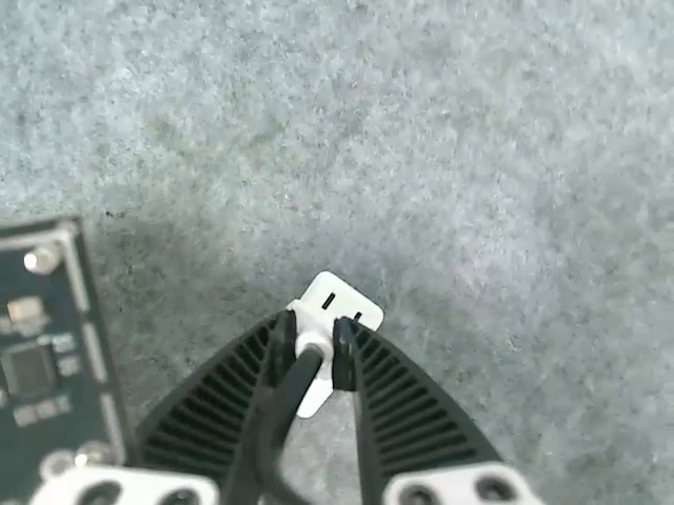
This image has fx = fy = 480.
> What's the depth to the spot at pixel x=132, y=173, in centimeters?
That's 19 cm.
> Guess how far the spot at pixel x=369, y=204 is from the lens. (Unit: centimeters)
Roughly 19 cm from the viewpoint.
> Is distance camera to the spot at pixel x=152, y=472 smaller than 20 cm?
yep
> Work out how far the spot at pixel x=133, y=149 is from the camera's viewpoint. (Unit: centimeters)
Somewhere near 19 cm.
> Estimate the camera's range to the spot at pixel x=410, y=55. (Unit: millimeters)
198 mm from the camera.
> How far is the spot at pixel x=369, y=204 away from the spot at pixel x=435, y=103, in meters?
Close to 0.05 m.
